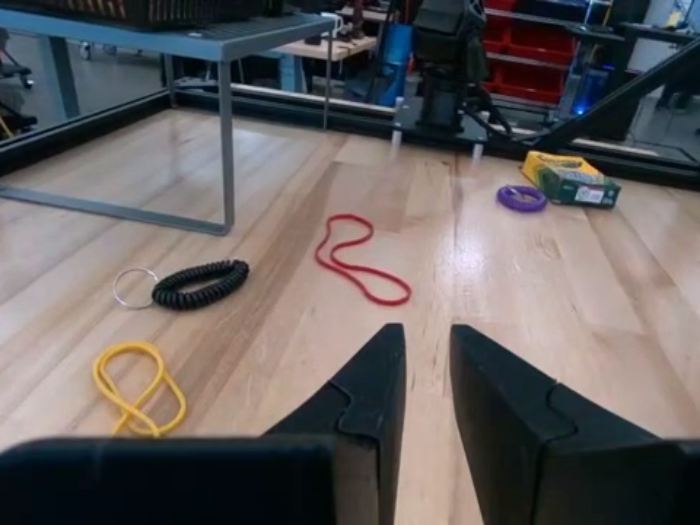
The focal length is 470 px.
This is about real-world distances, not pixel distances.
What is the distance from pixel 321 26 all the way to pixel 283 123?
6.40 inches

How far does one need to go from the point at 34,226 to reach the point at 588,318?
39.8 centimetres

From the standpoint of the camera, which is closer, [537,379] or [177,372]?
[537,379]

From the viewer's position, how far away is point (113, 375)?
23.9 centimetres

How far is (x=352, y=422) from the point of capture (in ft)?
0.207

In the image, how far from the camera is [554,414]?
0.062 m

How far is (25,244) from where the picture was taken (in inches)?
13.17

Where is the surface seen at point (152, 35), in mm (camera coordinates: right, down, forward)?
(-122, -140, 301)

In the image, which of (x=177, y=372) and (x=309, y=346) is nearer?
(x=177, y=372)

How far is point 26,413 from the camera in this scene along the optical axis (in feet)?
0.708

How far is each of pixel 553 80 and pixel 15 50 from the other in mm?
3717

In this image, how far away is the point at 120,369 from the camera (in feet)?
0.793

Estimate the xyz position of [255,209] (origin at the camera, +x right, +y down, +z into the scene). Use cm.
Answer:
(-8.0, -4.5, 41.2)

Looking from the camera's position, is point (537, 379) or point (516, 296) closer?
point (537, 379)

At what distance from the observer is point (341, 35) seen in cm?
206.0

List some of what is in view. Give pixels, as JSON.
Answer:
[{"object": "purple band", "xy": [519, 197]}, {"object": "yellow band", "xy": [137, 387]}, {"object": "red band", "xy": [356, 269]}]

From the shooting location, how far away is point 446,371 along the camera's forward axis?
258mm

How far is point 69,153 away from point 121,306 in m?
0.275
